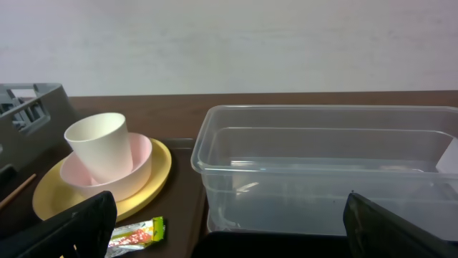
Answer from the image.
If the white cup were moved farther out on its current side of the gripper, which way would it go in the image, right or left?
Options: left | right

left

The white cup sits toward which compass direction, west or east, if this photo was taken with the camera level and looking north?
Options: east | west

west

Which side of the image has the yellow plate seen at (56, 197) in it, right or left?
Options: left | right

left

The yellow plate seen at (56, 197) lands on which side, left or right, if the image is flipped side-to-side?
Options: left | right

right

